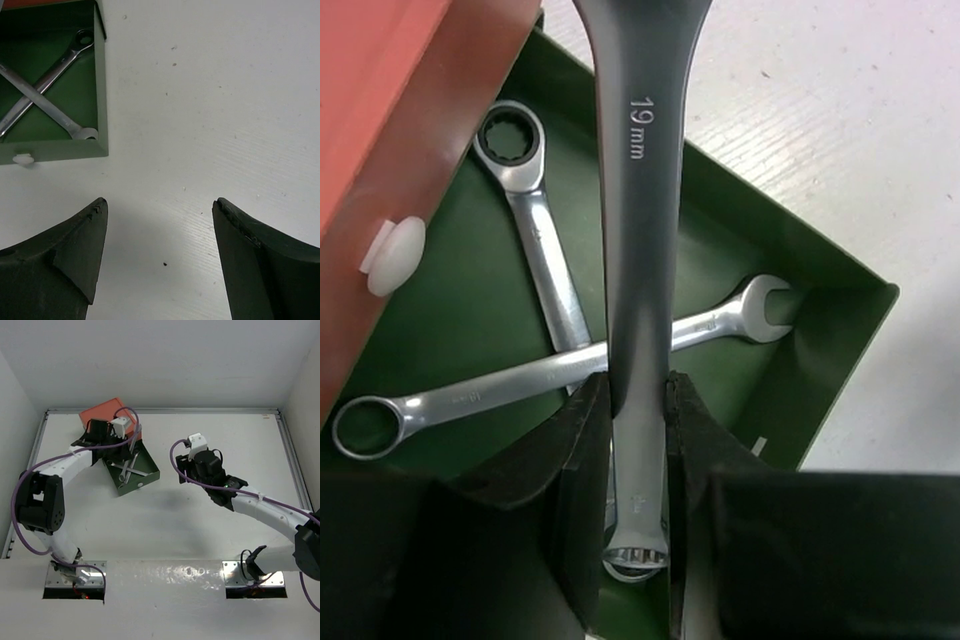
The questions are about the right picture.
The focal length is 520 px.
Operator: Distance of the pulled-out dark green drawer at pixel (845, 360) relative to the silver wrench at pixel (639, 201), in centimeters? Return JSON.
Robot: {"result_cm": 14.4}
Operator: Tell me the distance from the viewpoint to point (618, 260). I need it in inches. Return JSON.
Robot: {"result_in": 4.5}
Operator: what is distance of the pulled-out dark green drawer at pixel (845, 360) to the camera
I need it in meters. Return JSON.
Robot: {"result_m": 0.215}
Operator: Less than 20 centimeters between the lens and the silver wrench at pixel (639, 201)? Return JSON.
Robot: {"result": true}
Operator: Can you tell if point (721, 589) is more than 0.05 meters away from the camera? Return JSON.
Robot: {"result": false}
